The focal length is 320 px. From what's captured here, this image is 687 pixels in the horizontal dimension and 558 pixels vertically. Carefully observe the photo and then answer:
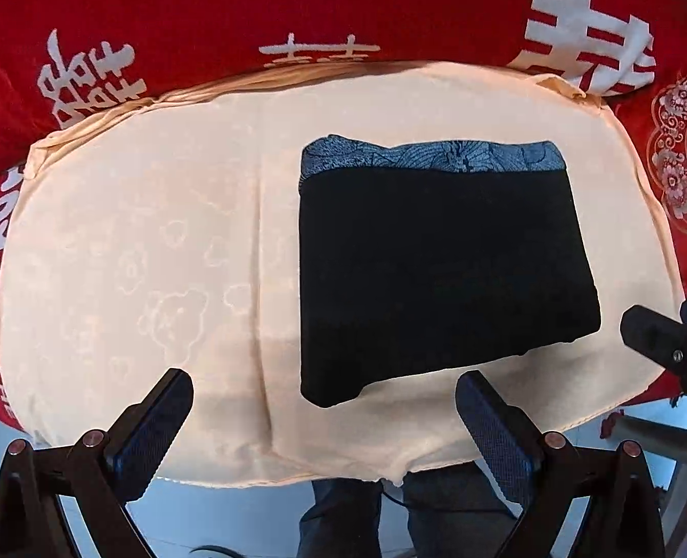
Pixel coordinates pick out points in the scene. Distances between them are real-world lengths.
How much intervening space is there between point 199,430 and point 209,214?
0.949 ft

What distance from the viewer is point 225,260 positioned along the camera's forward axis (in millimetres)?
389

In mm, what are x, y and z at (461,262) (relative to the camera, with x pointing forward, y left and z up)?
(293, -115, 15)

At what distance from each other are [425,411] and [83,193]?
0.617m

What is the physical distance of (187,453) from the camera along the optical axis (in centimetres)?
32.8

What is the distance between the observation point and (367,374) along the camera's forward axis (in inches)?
10.81

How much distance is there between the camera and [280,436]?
35.1 centimetres

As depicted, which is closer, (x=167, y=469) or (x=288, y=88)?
(x=167, y=469)

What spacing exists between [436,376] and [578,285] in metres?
0.202

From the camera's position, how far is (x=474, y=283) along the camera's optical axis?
0.949 ft

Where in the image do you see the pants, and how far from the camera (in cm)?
(437, 264), 29.2 cm

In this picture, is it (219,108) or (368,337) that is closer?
(368,337)

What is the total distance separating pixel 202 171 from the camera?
413 millimetres

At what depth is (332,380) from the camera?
275 mm

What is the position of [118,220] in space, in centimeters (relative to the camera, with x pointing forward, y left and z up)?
(38.3, 33.8, 8.9)

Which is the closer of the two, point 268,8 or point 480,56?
point 268,8

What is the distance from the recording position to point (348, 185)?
1.003 ft

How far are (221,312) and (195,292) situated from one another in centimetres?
4.5

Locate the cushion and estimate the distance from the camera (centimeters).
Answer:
(141, 238), 38.1 centimeters
